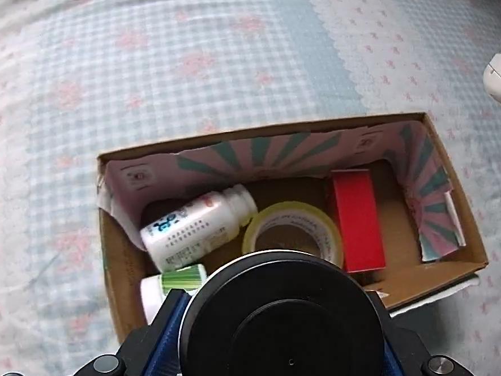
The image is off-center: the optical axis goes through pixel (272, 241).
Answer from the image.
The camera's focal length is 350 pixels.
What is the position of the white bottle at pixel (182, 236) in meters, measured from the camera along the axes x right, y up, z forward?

-0.078, 0.000, 0.297

